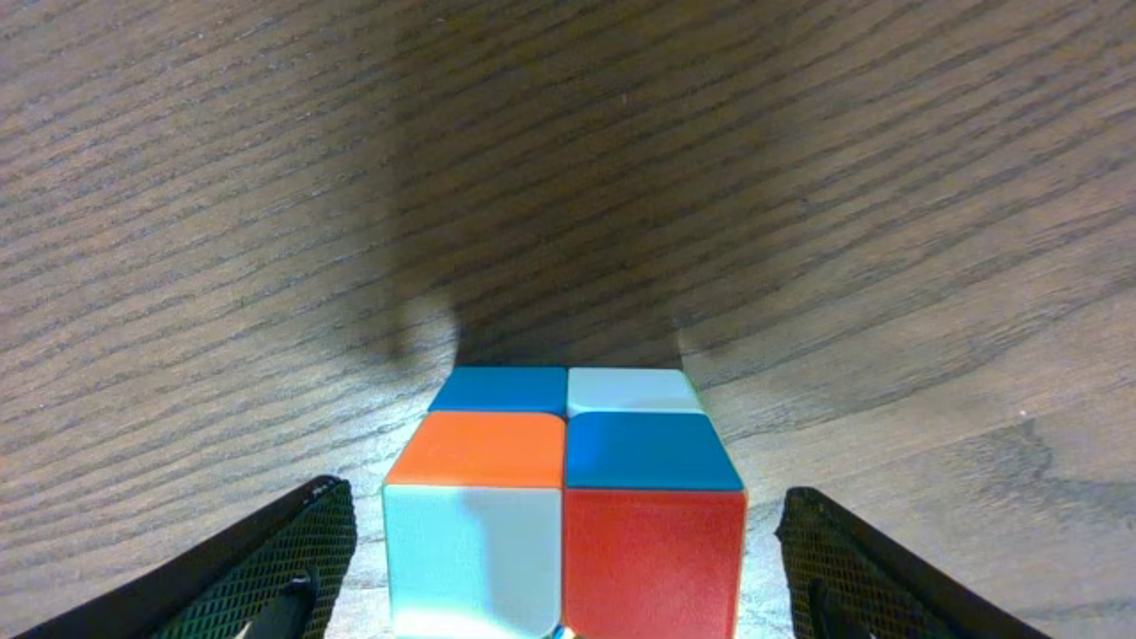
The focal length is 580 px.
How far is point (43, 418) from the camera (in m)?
0.131
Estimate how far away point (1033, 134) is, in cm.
11.1
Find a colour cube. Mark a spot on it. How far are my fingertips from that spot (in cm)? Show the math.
Where the fingertips would meet: pixel (561, 528), depth ≈ 9.5 cm
Colour cube: pixel (565, 524), depth ≈ 7.4 cm
Forward = object depth - fingertip depth = 7.4 - 9.5 = -2.1 cm
Right of the fingertips ≈ 0.1 cm
Down from the fingertips ≈ -0.8 cm
Distance = √(forward² + right² + down²) = √((-2.1)² + 0.1² + (-0.8)²) = 2.2 cm
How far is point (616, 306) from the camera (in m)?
0.121
